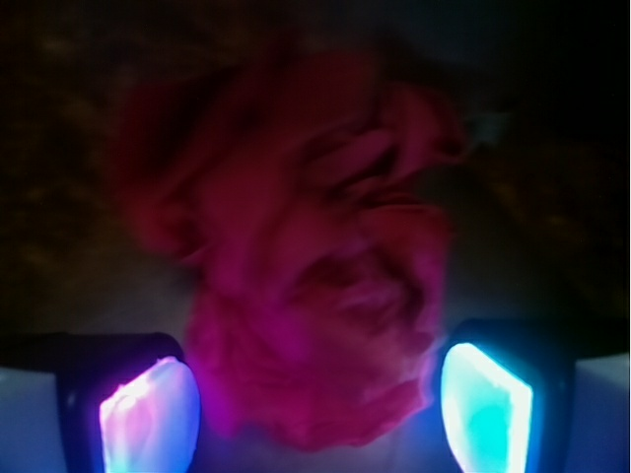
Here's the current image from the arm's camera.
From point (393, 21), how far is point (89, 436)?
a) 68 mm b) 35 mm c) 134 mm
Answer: c
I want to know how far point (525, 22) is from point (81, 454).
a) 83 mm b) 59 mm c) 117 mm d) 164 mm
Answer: d
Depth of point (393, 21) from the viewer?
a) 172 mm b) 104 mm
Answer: b
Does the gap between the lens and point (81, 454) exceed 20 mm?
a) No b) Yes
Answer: b
